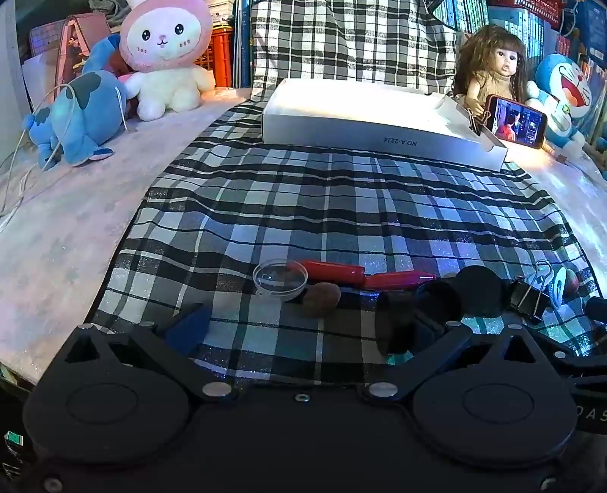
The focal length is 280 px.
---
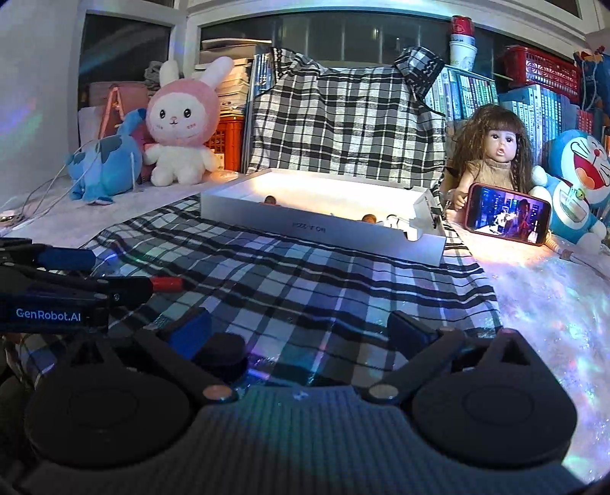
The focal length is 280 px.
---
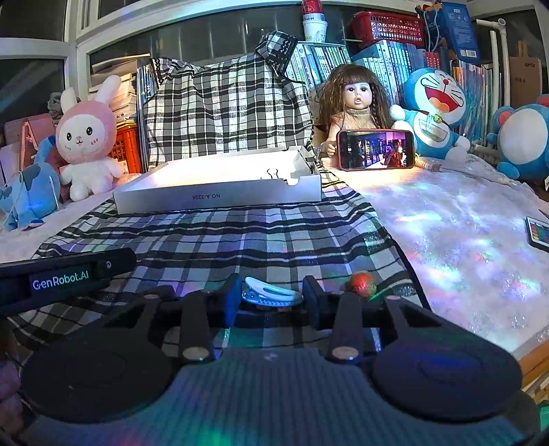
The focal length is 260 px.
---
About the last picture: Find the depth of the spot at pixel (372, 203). 31.3 centimeters, roughly.
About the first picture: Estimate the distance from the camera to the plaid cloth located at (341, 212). I'd say 22.0 centimeters.
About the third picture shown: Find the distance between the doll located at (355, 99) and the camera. Estimated at 47.6 centimeters.
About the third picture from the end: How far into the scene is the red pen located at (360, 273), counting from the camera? Approximately 16.8 centimeters.
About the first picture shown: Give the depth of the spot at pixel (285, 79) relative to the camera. It's 44.5 centimeters away.
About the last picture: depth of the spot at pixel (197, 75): The depth is 54.4 centimeters.
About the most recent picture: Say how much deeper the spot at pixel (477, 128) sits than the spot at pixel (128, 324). 46.2 centimeters behind.
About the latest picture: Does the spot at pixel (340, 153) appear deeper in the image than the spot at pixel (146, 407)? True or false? True
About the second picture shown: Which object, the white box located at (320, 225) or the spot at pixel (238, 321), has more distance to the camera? The white box located at (320, 225), by depth.
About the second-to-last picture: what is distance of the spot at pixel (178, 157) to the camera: Around 55.0 centimeters.
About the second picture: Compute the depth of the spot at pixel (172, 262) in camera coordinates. Looks like 26.0 centimeters.
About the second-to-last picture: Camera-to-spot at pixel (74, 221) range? About 34.3 centimeters from the camera.
